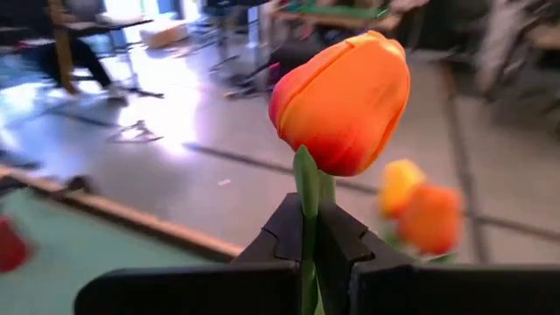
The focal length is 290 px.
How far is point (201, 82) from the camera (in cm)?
350.2
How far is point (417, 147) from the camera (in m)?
2.456
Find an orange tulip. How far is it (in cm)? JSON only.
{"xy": [339, 100], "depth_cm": 9.7}
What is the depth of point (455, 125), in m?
2.788
